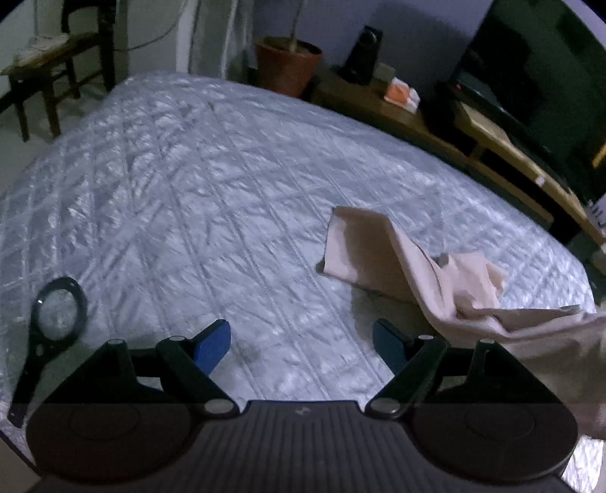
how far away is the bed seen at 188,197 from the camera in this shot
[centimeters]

I'd estimate 30.3 cm.

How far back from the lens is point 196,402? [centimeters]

Around 6.3 cm.

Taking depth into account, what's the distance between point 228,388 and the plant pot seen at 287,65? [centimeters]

About 92.4 cm, straight-line.

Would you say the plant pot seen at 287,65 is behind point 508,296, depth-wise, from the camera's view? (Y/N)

Y.

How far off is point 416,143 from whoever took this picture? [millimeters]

It's roughly 877 mm from the lens.

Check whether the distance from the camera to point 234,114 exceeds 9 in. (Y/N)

Y.

